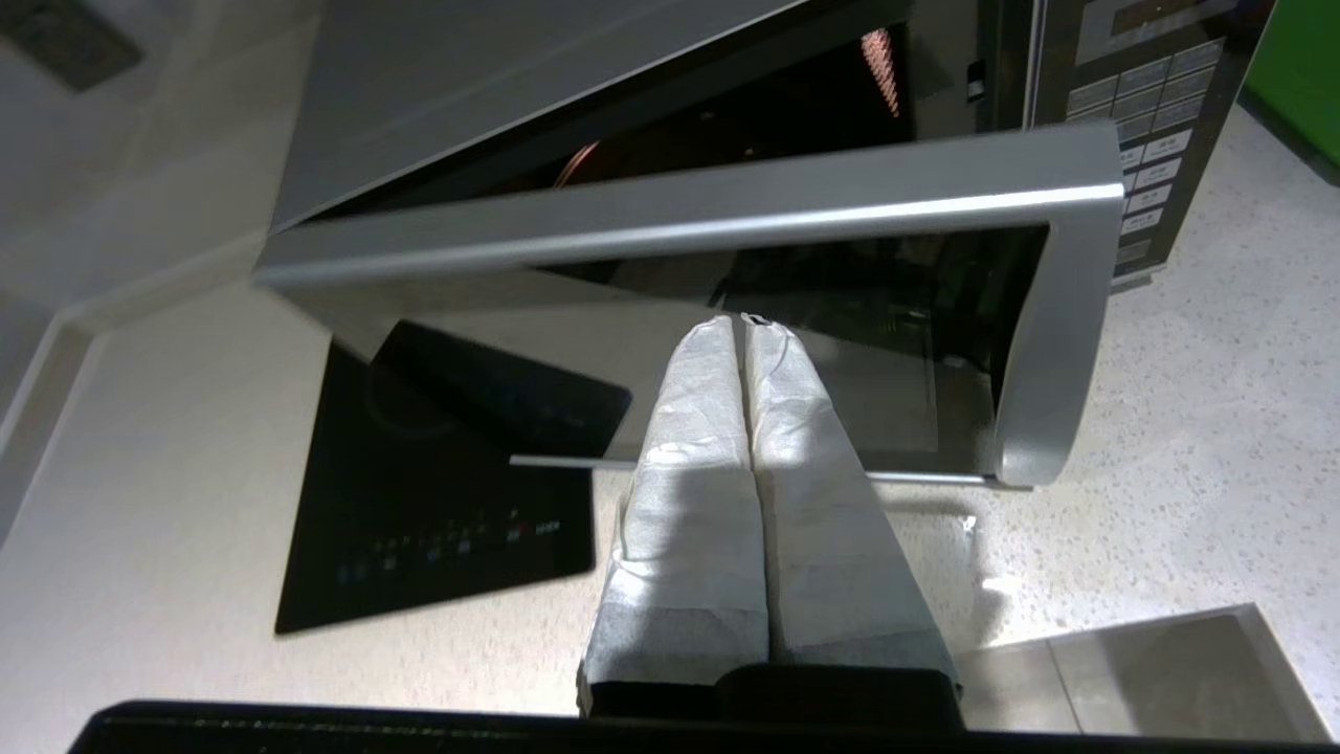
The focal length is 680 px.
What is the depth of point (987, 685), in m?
0.40
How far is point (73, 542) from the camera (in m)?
0.79
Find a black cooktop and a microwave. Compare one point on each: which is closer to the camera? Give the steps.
Black cooktop: pixel (434, 525), depth ≈ 58.8 cm
Microwave: pixel (886, 174), depth ≈ 18.8 cm
Depths: 18.8 < 58.8
Closer: microwave
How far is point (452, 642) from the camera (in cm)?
53.4
